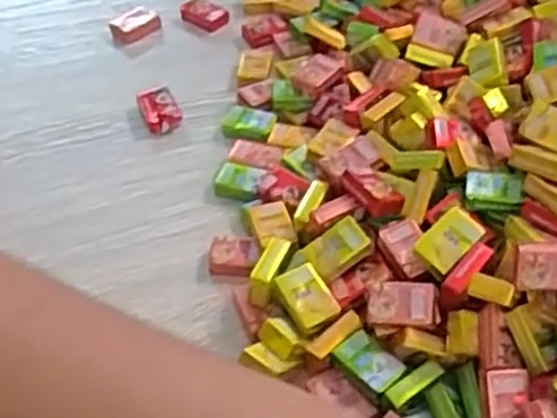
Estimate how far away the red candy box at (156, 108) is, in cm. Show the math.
Endpoints: (150, 89), (170, 132)
Actual size ≈ 2.5 cm
Apparent size = √((170 - 150)² + (132 - 89)²) = 47 px
Focal length ≈ 800 px
Distance = focal length × actual size / apparent size = 800 × 2.5 / 47 = 42.6 cm
